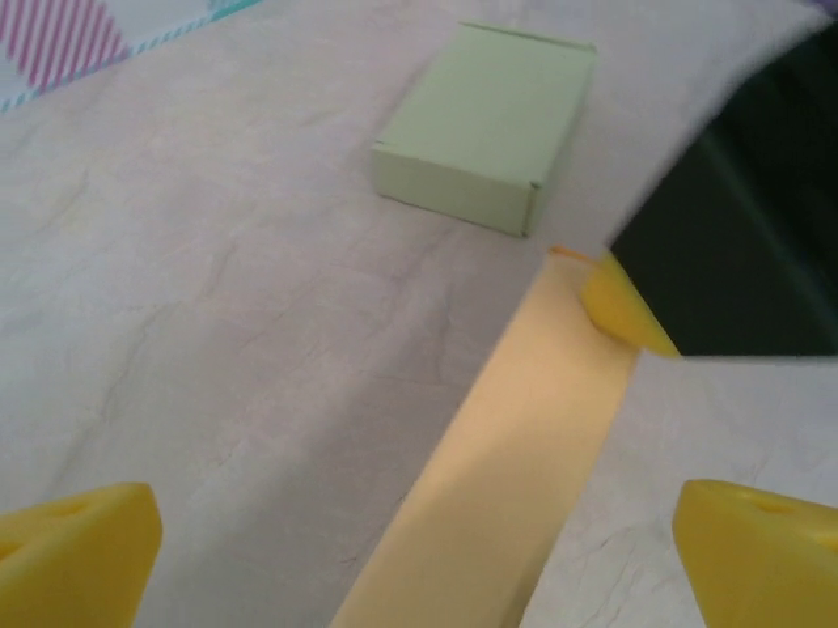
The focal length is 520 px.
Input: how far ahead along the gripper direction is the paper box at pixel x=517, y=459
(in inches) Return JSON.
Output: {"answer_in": 1.7}
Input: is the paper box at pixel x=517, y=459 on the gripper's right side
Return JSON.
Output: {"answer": true}
